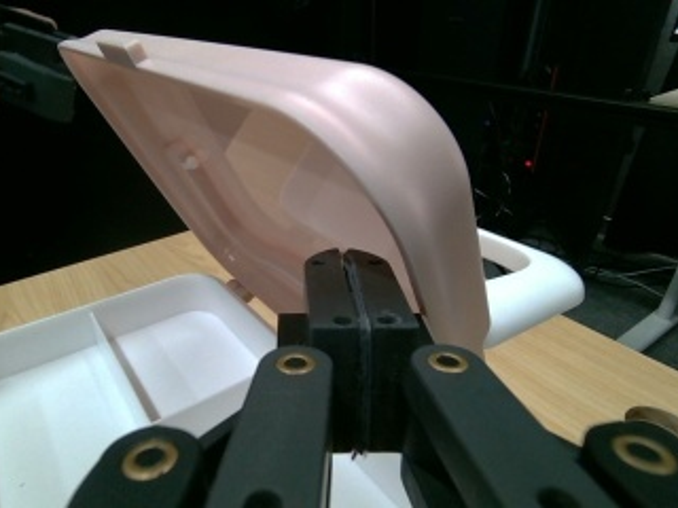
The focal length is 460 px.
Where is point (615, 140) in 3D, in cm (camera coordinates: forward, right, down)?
(169.0, 96.9, -40.0)

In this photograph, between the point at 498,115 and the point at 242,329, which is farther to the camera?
the point at 498,115

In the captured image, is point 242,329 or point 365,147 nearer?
point 365,147

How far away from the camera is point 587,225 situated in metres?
1.829

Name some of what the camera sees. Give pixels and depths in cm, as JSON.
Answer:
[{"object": "white tray", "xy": [68, 390], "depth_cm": 23.8}]

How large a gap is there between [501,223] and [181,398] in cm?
187.0

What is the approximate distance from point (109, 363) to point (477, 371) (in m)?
0.236

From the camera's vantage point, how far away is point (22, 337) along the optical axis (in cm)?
24.1

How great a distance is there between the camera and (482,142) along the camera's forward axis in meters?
1.701

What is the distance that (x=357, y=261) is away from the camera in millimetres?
106

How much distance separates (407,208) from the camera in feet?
0.283

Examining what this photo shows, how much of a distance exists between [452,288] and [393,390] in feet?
0.097

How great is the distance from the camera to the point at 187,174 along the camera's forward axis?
0.262 meters

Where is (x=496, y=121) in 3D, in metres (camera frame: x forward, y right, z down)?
(1.778, 0.590, -0.499)

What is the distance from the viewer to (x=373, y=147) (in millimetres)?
84

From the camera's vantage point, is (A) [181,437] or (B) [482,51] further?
(B) [482,51]

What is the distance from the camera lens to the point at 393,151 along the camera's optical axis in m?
0.086

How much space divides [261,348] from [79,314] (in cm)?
10.9
